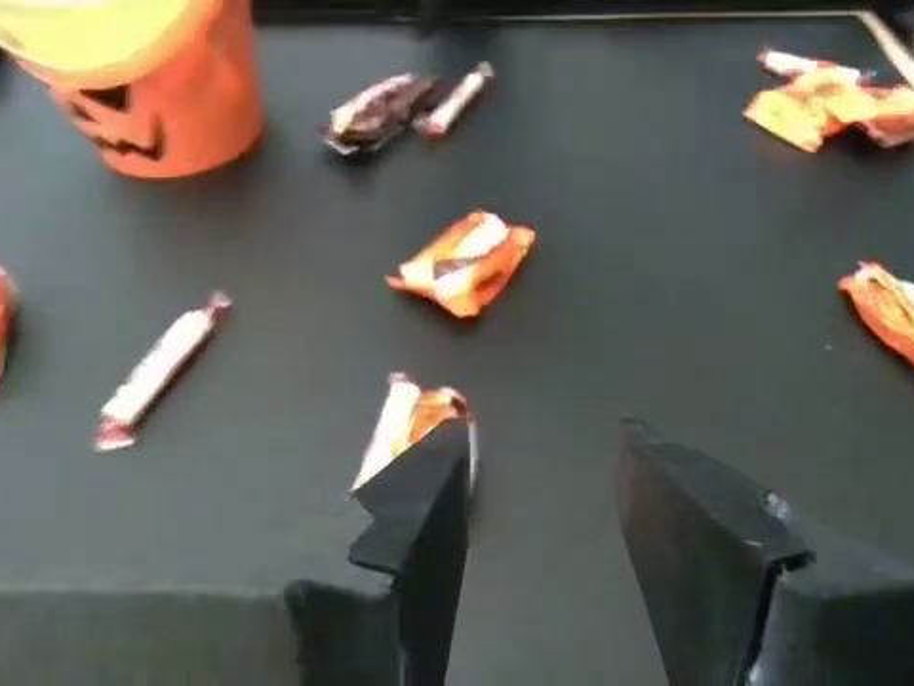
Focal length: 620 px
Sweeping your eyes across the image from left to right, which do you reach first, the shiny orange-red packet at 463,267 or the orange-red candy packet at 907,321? the shiny orange-red packet
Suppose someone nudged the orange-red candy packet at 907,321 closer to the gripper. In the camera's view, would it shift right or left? left
